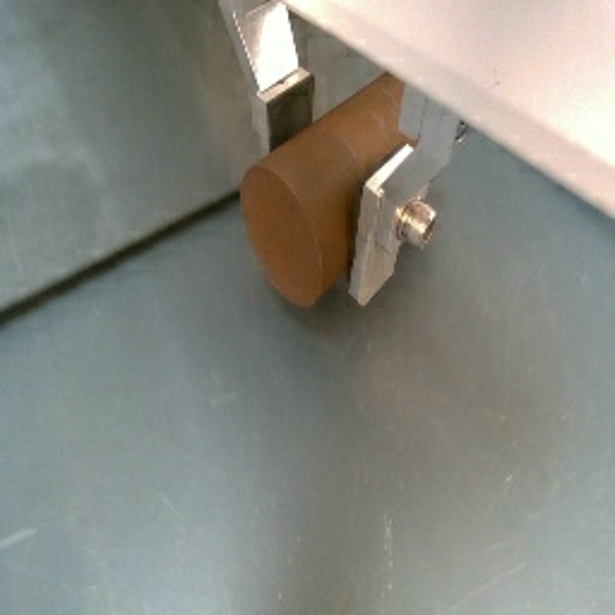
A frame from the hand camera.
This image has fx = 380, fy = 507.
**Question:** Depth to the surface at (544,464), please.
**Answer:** roughly 13 centimeters

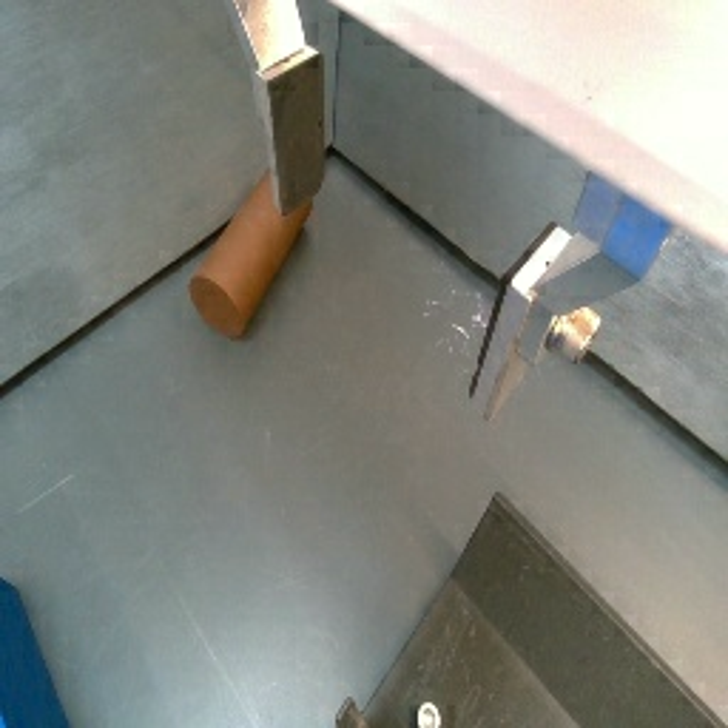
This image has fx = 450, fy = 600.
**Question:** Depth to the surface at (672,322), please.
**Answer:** roughly 26 centimeters

